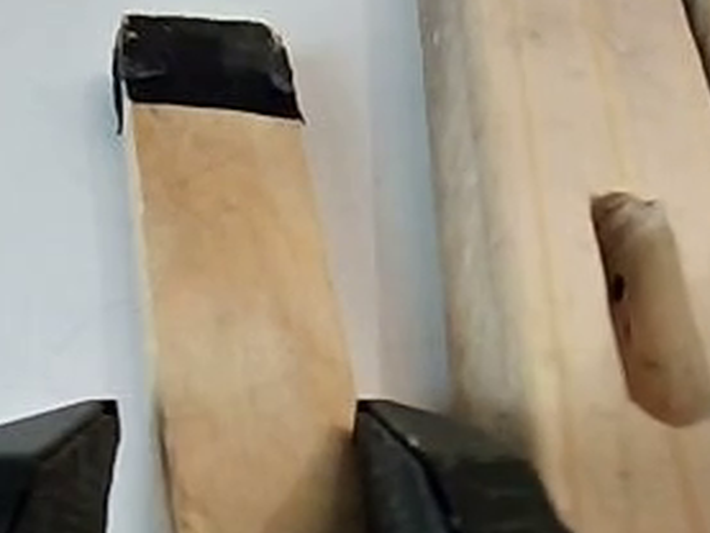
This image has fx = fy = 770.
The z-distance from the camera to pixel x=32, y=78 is 13.6 cm.
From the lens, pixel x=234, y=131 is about 12.4 cm away.
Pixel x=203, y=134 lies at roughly 12.2 cm from the camera.
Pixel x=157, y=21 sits 13.4 cm from the camera.
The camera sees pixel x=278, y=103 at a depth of 13.1 cm.
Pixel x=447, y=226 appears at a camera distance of 13.2 cm.
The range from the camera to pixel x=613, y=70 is 13.2 cm.
